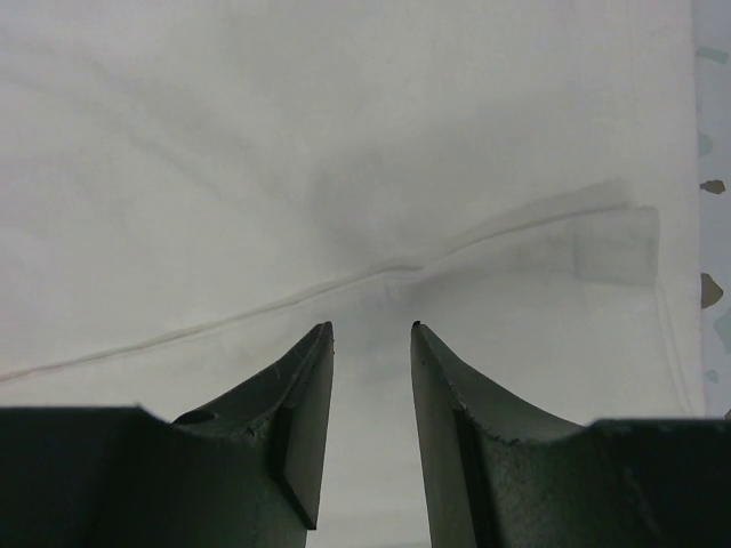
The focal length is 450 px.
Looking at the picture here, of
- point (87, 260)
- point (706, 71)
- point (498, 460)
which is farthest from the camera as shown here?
point (87, 260)

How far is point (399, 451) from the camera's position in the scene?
0.222 meters

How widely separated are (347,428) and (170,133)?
0.157 metres

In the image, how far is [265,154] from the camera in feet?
0.603

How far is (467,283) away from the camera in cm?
18.9

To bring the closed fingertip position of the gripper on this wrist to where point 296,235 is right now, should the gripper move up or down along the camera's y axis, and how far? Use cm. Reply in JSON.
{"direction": "up", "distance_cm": 3.7}

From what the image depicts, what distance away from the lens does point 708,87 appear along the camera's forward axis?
15.3 centimetres

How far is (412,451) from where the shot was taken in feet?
0.725

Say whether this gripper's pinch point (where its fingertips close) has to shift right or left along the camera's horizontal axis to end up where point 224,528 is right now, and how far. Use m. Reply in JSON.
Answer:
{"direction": "left", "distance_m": 0.017}

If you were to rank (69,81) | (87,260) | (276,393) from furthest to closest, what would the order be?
(87,260) > (69,81) > (276,393)

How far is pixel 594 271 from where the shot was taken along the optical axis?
17.9 cm

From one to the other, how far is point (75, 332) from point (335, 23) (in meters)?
0.195

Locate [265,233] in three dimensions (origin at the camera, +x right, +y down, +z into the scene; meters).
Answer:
(-0.047, -0.021, 0.195)

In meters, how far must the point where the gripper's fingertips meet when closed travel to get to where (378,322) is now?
0.052

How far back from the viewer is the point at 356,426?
22.1cm

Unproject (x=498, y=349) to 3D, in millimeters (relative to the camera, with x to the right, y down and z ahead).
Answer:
(54, 30, 197)

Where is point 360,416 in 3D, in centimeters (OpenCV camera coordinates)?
(-0.7, 6.6, 21.9)

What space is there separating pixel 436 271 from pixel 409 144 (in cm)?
5.3

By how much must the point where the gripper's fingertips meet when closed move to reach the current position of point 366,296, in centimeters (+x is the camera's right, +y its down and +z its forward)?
(-0.2, -1.1, 4.8)

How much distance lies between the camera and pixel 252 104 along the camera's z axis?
0.583ft

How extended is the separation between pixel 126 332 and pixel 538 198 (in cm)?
20.3

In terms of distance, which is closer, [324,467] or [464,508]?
[464,508]

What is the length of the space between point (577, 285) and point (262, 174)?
13.8 centimetres

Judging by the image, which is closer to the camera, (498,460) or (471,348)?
(498,460)

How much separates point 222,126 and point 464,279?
4.64 inches

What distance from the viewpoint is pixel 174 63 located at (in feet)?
0.581

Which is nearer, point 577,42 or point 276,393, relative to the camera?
point 276,393
